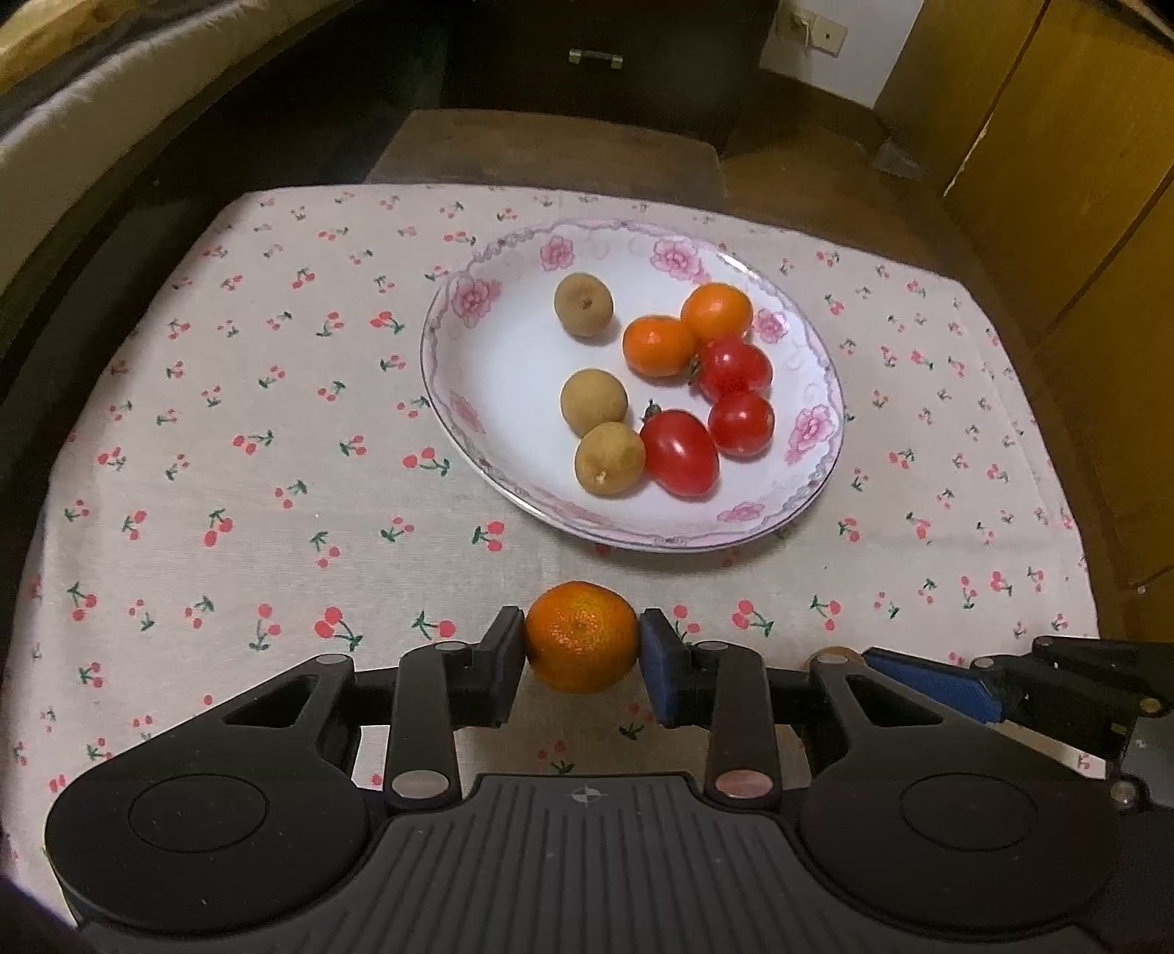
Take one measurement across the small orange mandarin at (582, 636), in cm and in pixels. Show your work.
Real span ≈ 3.1 cm
Edges: (582, 581), (582, 694)
Apparent span = 694 − 581 = 113 px
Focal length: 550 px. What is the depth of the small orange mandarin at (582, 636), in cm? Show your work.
Depth = focal length × real span ÷ apparent span = 550 × 3.1 ÷ 113 = 15.1 cm
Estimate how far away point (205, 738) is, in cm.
6.0
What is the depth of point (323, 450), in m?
0.212
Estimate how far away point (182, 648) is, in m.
0.163
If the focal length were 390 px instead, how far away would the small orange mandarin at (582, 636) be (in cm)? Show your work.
Depth = focal length × real span ÷ apparent span = 390 × 3.1 ÷ 113 = 10.7 cm
